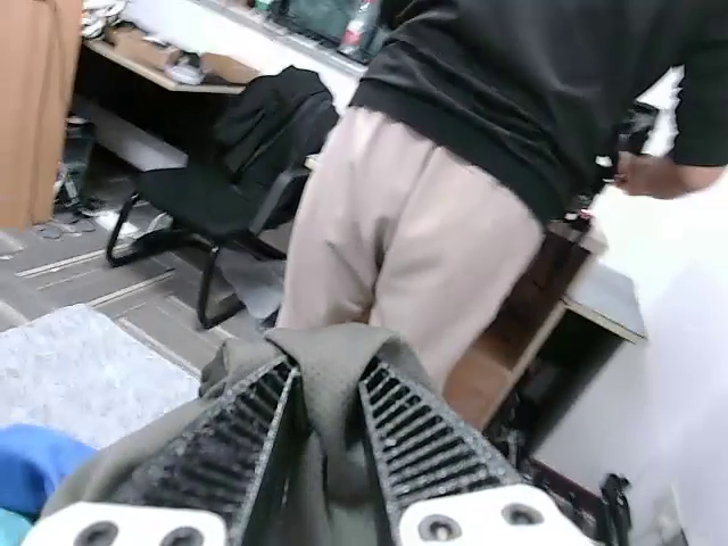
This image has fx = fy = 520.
Query: The spot at pixel 714,279 — depth?
Result: 4.3 feet.
Query: The spot at pixel 257,446 — depth?
Result: 0.3 feet.
Query: The spot at pixel 709,258 — depth?
Result: 4.4 feet.
Query: The spot at pixel 100,257 — depth?
Result: 5.8 feet.
